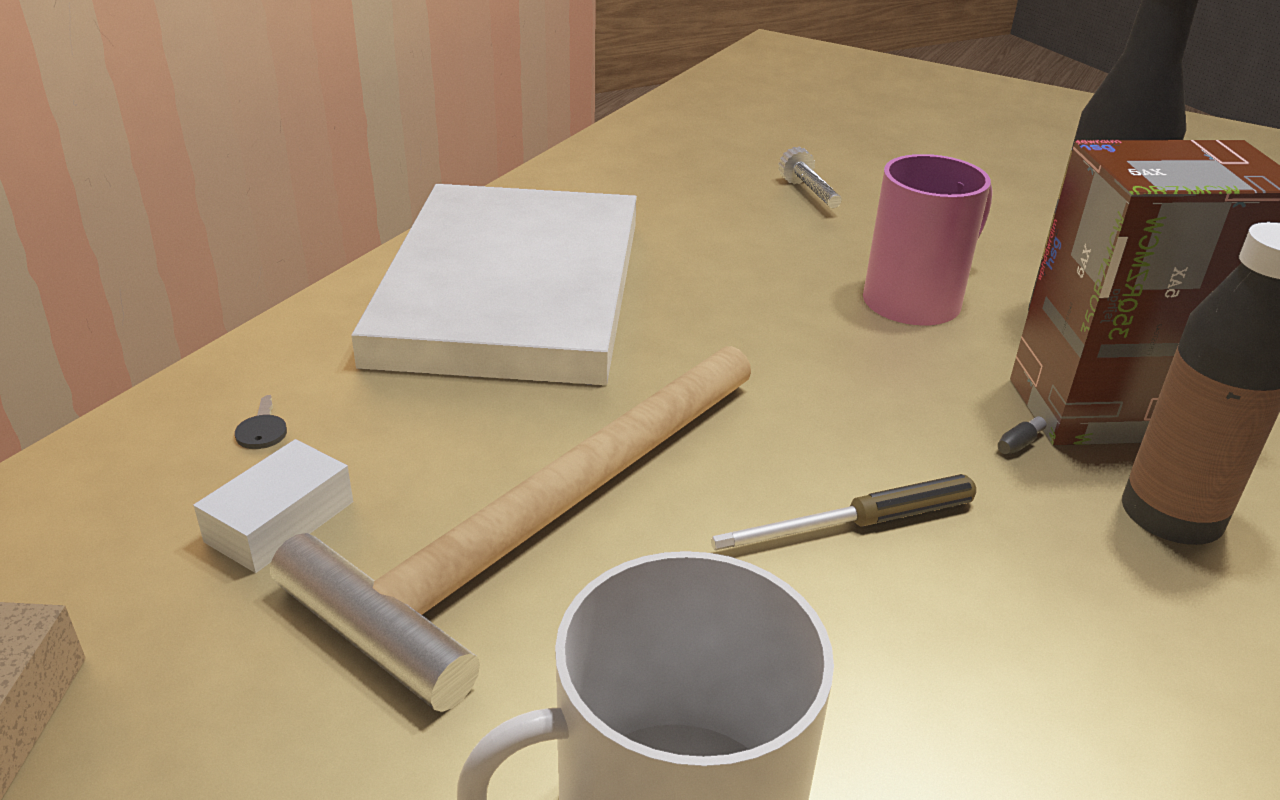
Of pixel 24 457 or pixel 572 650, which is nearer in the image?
pixel 572 650

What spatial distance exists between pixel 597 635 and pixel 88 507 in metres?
0.308

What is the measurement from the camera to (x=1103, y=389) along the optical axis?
0.593 m

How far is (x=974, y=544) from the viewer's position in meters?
0.545

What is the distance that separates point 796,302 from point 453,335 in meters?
0.239

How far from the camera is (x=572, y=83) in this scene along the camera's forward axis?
1.374 m

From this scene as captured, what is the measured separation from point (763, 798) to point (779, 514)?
234 millimetres

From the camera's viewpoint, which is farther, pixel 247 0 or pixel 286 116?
pixel 286 116

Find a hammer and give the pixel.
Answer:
(482, 542)

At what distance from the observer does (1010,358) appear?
68.9 cm

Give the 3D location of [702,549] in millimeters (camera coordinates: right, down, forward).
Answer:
(31, 74, 536)

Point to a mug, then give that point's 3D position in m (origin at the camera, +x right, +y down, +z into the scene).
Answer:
(925, 237), at (0.180, -0.102, 0.683)

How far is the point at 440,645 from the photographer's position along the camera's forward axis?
0.446m

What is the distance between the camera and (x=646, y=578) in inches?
15.45

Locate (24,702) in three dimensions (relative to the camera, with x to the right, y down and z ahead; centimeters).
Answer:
(-24.0, 11.8, 42.3)

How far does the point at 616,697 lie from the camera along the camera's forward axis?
16.61 inches

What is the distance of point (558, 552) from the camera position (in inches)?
20.90

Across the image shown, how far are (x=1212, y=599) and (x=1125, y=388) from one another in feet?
0.418

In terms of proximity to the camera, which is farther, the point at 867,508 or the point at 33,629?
the point at 867,508
